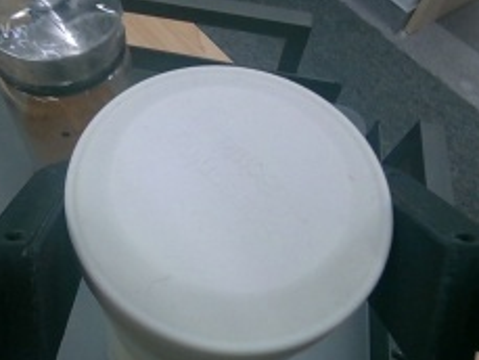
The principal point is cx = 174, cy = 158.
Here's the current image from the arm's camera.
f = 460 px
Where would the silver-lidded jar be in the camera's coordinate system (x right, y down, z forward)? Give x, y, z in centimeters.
-5.1, -5.9, 18.6

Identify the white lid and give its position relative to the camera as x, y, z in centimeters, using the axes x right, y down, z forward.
1.0, 0.8, 8.6

